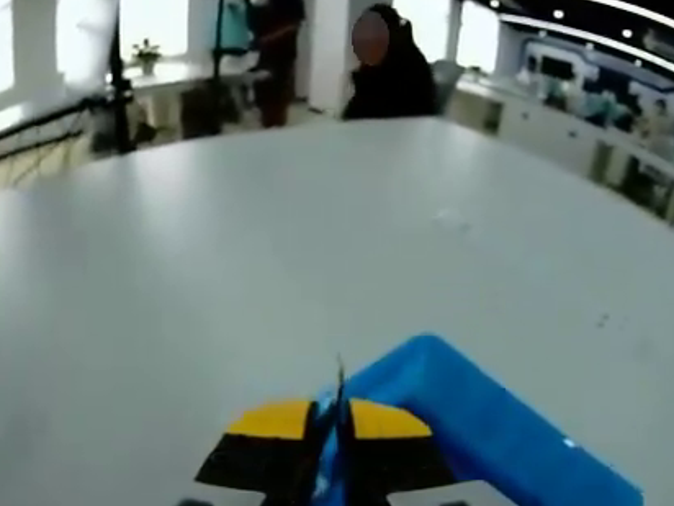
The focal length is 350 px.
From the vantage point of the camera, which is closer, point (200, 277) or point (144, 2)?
point (200, 277)

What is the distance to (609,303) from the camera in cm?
30.1

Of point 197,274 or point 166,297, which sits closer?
point 166,297

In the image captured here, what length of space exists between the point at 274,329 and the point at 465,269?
0.201 meters

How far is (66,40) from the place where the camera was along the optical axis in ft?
7.851

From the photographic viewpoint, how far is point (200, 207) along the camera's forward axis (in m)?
0.391

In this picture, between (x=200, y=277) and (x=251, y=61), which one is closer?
(x=200, y=277)

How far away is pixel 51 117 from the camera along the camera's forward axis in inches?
16.48

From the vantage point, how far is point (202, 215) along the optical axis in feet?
1.230

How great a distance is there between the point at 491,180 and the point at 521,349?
0.400 meters

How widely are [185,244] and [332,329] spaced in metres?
0.175

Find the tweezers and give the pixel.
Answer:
(339, 388)

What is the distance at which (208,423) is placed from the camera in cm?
17.8

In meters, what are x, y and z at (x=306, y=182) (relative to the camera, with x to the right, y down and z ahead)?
(-0.042, -0.098, 0.476)

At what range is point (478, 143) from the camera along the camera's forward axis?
0.792m

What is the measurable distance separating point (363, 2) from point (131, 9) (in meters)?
2.611

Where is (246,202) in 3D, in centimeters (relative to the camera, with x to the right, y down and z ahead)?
(-11.1, -6.1, 41.1)

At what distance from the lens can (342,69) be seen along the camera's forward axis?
3391 millimetres
